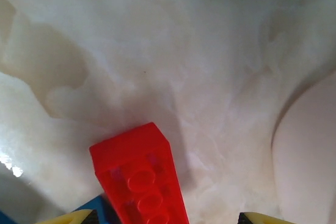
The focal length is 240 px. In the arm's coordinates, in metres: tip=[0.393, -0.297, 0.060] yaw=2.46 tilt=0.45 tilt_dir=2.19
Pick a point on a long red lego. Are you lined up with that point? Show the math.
Long red lego: pixel (140, 184)
Spot straight below the gripper: (149, 188)
Gap right in the image ≈ -0.004 m
Gap up in the image ≈ 0.005 m
Image right, in the arm's axes = (cos(yaw), sin(yaw)) = (cos(2.46), sin(2.46)) = (-0.777, 0.630)
Image up, in the arm's axes = (-sin(yaw), cos(yaw)) = (-0.630, -0.777)
Move = gap right × image right + gap up × image up = -0.004 × (-0.777, 0.630) + 0.005 × (-0.630, -0.777) = (0.000, -0.006) m
New position = tip + move = (0.393, -0.297) + (0.000, -0.006) = (0.393, -0.303) m
Length of the move = √(0.000² + (-0.006)²) = 0.006 m
Lined up (within 0.02 m)? 0.006 < 0.02, so yes
